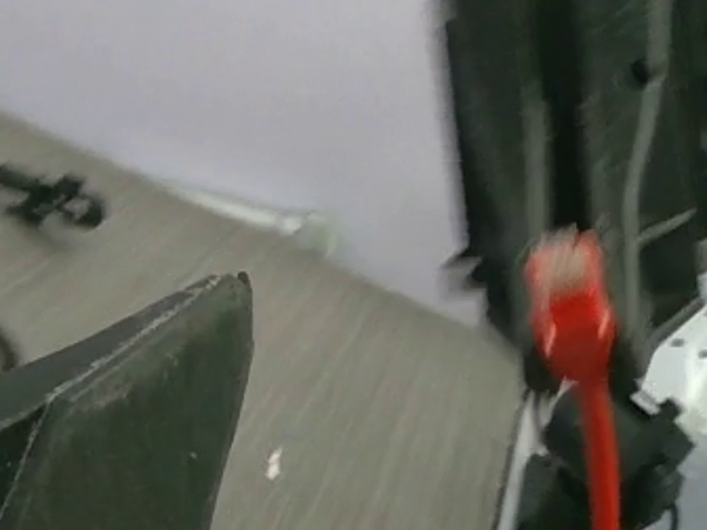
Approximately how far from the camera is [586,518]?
581 mm

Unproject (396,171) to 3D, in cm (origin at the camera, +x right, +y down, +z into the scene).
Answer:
(4.4, -9.0, 87.6)

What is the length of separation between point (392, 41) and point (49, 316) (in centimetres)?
37.0

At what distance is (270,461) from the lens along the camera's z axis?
627 millimetres

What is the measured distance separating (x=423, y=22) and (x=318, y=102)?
0.128 metres

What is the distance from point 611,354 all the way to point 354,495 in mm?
477

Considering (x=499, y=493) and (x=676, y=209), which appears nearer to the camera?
(x=676, y=209)

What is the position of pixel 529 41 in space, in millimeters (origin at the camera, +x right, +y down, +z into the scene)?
(46, -58, 230)

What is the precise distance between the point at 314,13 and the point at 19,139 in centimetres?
29.3

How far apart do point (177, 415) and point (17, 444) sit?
1.43 inches

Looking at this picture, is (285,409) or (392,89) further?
(392,89)

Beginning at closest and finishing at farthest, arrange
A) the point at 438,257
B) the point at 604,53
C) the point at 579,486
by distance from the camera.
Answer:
the point at 604,53 → the point at 579,486 → the point at 438,257

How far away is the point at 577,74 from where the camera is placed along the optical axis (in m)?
0.233

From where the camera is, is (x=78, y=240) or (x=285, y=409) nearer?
(x=285, y=409)

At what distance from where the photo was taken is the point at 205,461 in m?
0.137

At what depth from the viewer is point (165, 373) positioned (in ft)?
0.398

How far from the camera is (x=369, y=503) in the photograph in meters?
0.622

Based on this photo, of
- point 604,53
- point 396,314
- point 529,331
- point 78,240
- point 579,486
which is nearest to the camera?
point 529,331

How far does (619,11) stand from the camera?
21.7cm

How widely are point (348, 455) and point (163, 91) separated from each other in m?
0.430

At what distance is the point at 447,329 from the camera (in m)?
0.852

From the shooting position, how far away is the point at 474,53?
229 millimetres

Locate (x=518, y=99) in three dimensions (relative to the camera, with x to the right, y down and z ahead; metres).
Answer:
(0.041, -0.041, 0.219)
